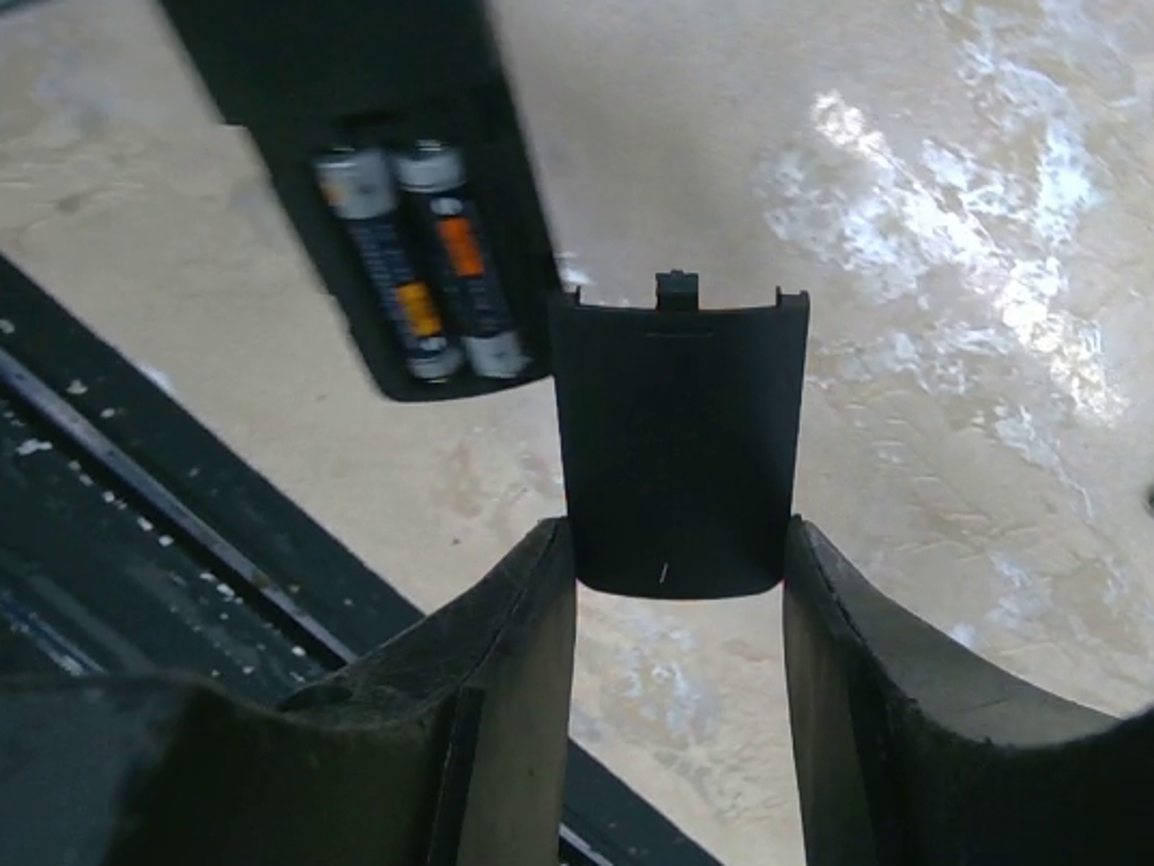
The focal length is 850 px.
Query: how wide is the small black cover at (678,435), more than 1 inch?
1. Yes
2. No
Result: 1
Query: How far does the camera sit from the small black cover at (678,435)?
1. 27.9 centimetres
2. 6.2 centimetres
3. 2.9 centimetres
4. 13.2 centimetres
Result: 4
